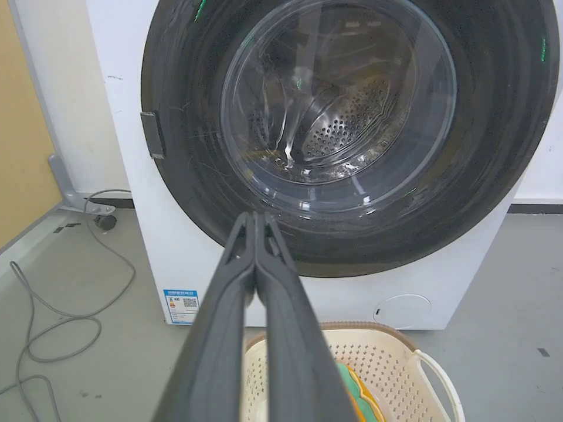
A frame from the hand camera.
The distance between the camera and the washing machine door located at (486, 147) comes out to 368mm.
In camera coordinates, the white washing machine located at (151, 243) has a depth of 499mm.
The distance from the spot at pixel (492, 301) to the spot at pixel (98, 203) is 1294mm.
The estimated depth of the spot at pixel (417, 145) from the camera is 430mm.
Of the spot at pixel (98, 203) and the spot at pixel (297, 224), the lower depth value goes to the spot at pixel (297, 224).
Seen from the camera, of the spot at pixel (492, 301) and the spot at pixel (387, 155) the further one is the spot at pixel (492, 301).
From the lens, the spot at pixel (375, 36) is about 360mm away.
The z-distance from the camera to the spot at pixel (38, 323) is 647mm.
